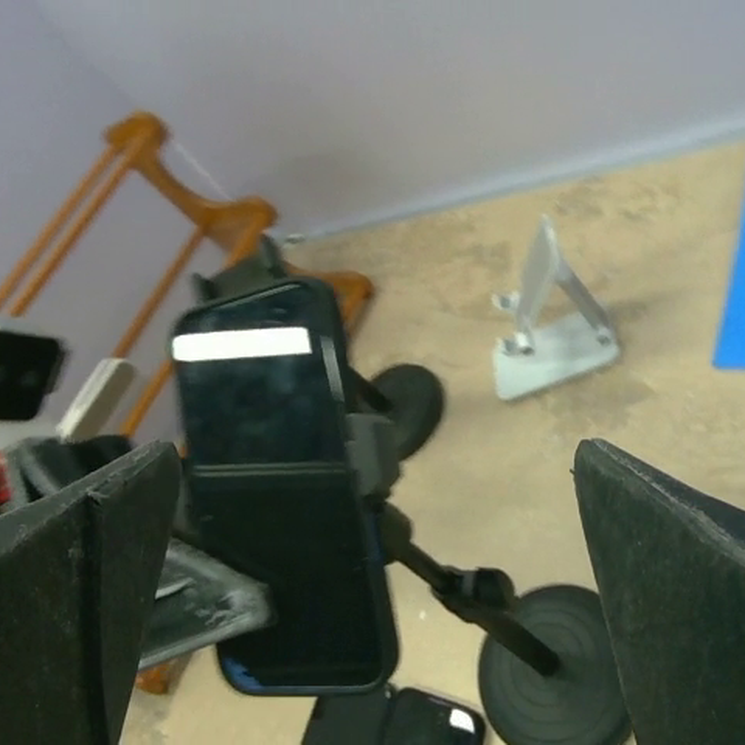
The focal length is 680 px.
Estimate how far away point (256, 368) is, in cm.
25.0
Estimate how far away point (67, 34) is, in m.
0.814
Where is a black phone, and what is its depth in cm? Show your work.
Pixel: (281, 519)
Endpoints: (244, 295), (313, 695)
Size in the image = √((313 − 244)² + (695 − 295)²) = 406 px
Actual size ≈ 14.8 cm
Depth = focal length × actual size ÷ size in the image = 680 × 14.8 ÷ 406 = 24.8 cm
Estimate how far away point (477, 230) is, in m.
0.763
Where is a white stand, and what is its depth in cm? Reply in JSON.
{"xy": [551, 353], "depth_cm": 58.3}
